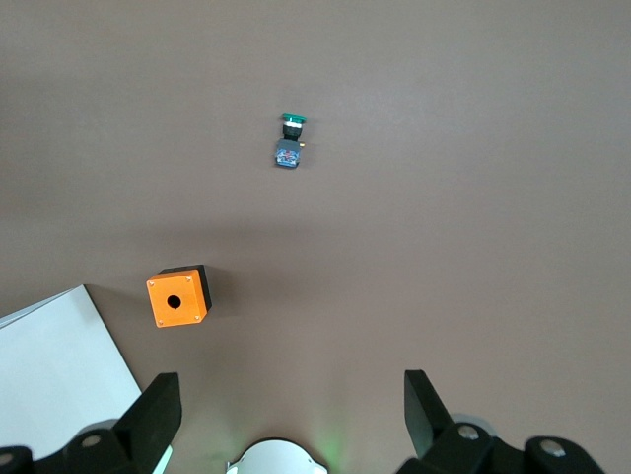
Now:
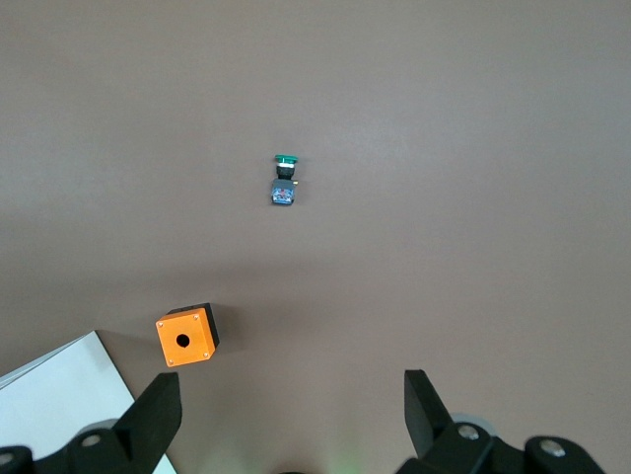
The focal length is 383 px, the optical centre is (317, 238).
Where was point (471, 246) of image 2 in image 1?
[481, 226]
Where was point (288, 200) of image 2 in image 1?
[293, 163]
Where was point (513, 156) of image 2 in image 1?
[536, 134]
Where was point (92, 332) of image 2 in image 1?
[80, 286]
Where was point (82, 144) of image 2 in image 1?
[73, 85]
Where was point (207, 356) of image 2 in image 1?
[198, 320]
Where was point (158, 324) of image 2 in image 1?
[149, 283]
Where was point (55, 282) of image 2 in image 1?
[43, 232]
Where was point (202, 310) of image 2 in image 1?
[195, 272]
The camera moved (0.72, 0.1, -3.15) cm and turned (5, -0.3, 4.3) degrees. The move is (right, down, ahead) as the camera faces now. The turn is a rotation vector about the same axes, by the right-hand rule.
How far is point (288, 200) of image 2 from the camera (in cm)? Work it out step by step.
In image 1: (293, 163)
Lens distortion: small
Corrected for the turn = (293, 163) rotated by (-5, 0.3, -4.3) degrees = (291, 199)
Parallax in x = 291 - 288 = 3 px, too small to triangulate
Estimated depth ≈ 62.0 cm
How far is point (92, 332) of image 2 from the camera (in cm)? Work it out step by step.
In image 1: (80, 286)
Lens distortion: small
Corrected for the turn = (80, 286) rotated by (-5, 0.3, -4.3) degrees = (84, 338)
Parallax in x = 84 - 92 = -8 px, too small to triangulate
Estimated depth ≈ 66.0 cm
